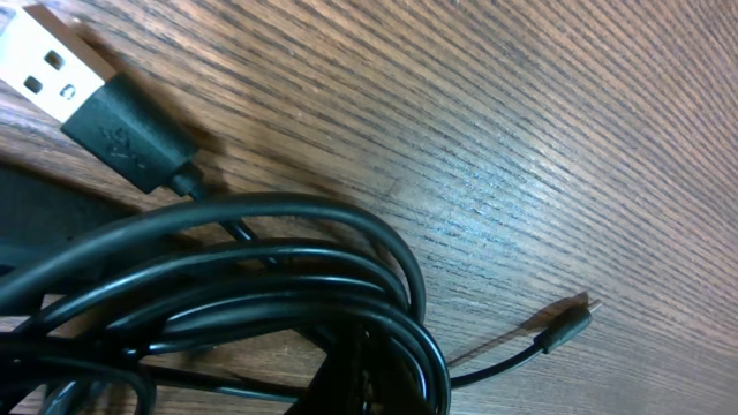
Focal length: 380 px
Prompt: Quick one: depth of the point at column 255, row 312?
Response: 77 millimeters.

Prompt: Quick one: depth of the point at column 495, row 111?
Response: 91 millimeters.

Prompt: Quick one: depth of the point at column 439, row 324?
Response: 115 millimeters.

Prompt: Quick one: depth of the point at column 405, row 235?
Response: 97 millimeters.

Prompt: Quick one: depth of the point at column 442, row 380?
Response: 106 millimeters.

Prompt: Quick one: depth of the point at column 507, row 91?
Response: 90 millimeters.

